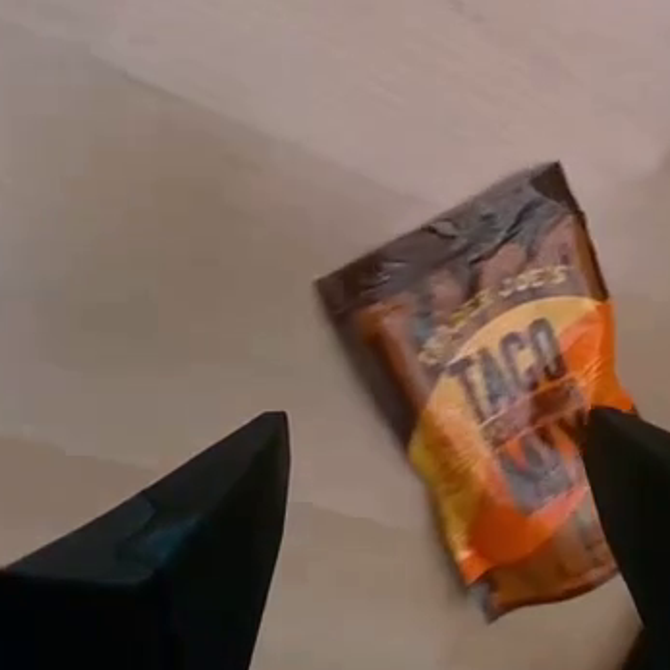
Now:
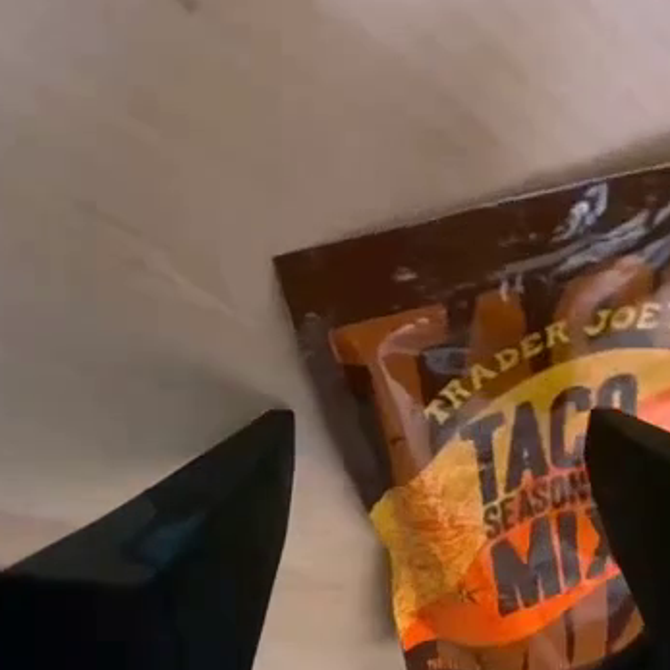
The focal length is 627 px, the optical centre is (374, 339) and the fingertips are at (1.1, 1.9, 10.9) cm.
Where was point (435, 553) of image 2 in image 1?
[455, 470]
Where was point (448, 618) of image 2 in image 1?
[488, 536]
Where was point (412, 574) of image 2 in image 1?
[452, 502]
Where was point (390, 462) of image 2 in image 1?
[409, 399]
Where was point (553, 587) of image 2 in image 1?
[549, 492]
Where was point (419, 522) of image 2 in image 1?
[436, 440]
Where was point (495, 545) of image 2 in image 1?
[498, 456]
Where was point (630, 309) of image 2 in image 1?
[523, 276]
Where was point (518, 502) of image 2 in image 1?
[503, 422]
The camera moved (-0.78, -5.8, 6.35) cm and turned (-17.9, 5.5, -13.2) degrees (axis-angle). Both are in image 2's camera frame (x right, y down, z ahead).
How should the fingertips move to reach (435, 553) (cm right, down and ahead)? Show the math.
Same point in image 1: (455, 470)
Lens distortion: small
Corrected for the turn = (455, 470) rotated by (17.9, -5.5, 13.2) degrees = (385, 281)
Disparity in y = 281 - 553 = -272 px
Pixels from centre = 281 - 339 = -58 px
Depth = (focal length * move down - pixels from centre * move ahead) / disparity = (627 * (-5.8) - (-58) * 6.35) / (-272) = (-3636.6 - (-368.3)) / (-272) = -3268.3 / (-272) = 12.0 cm
Right of the camera = (x - centre x) * depth / focal length = (435 - 374) * 12.0 / 627 = 1.2 cm
Down from the camera = (y - centre y) * depth / focal length = (553 - 339) * 12.0 / 627 = 4.1 cm
From the fingertips = (right, down, depth) - fingertips = (1.2, 4.1, 12.0) - (1.1, 1.9, 10.9) = (0.1, 2.2, 1.1) cm
If I closed now, would that point be between the fingertips? no
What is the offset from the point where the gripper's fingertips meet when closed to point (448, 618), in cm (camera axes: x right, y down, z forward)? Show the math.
Same point in image 1: (488, 536)
Lens distortion: small
Corrected for the turn = (488, 536) rotated by (17.9, -5.5, 13.2) degrees = (399, 347)
Disparity in y = 347 - 618 = -271 px
Pixels from centre = 347 - 339 = 8 px
Depth = (focal length * move down - pixels from centre * move ahead) / disparity = (627 * (-5.8) - 8 * 6.35) / (-271) = (-3636.6 - 50.8) / (-271) = -3687.4 / (-271) = 13.6 cm
Right of the camera = (x - centre x) * depth / focal length = (448 - 374) * 13.6 / 627 = 1.6 cm
Down from the camera = (y - centre y) * depth / focal length = (618 - 339) * 13.6 / 627 = 6.1 cm
From the fingertips = (right, down, depth) - fingertips = (1.6, 6.1, 13.6) - (1.1, 1.9, 10.9) = (0.5, 4.2, 2.7) cm
If I closed now, would that point be between the fingertips? no
